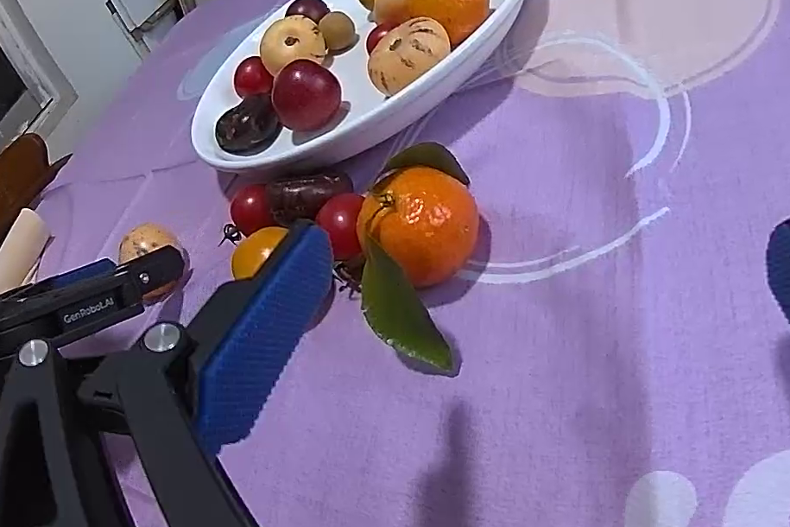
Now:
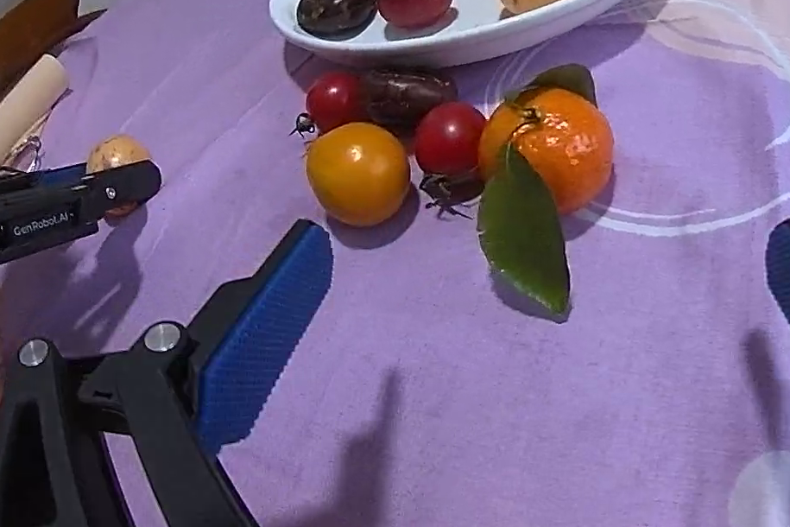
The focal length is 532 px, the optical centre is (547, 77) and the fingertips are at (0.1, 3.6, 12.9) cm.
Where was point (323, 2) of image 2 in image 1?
[234, 122]
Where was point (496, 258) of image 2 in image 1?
[383, 332]
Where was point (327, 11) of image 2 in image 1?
[238, 130]
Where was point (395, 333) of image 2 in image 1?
[328, 405]
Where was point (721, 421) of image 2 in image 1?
[605, 449]
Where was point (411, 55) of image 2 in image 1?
[305, 159]
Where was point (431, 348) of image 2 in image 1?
[355, 415]
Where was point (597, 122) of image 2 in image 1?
[450, 192]
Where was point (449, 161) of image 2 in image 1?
[341, 249]
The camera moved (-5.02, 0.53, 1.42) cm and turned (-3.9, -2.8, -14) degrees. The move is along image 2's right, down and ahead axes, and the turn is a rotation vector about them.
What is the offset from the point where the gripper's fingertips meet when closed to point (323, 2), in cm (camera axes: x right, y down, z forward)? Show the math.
Same point in image 1: (234, 122)
Lens distortion: too large to triangulate
Estimated depth ≈ 28.0 cm
Right of the camera ≈ -12.7 cm
Down from the camera ≈ -4.3 cm
From the fingertips = (right, down, depth) − fingertips = (-12.7, -4.3, 28.0) − (0.1, 3.6, 12.9) = (-12.8, -7.9, 15.1) cm
If I closed now, would that point be between the fingertips? no
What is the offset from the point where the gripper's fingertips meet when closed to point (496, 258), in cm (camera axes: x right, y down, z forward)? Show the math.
Same point in image 1: (383, 332)
Lens distortion: too large to triangulate
Estimated depth ≈ 15.0 cm
Right of the camera ≈ -1.5 cm
Down from the camera ≈ 5.4 cm
From the fingertips = (right, down, depth) − fingertips = (-1.5, 5.4, 15.0) − (0.1, 3.6, 12.9) = (-1.6, 1.8, 2.1) cm
If I closed now, would that point be between the fingertips? no
